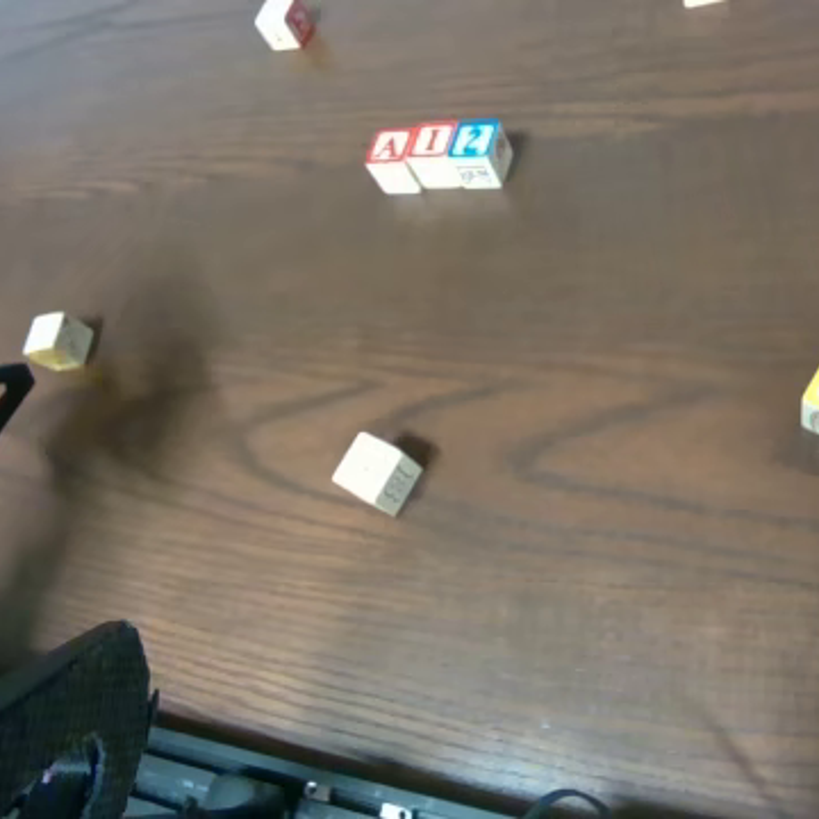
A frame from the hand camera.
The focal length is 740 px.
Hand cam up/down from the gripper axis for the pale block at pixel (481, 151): up
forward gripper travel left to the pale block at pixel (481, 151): 41.0 cm
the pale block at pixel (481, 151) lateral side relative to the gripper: left
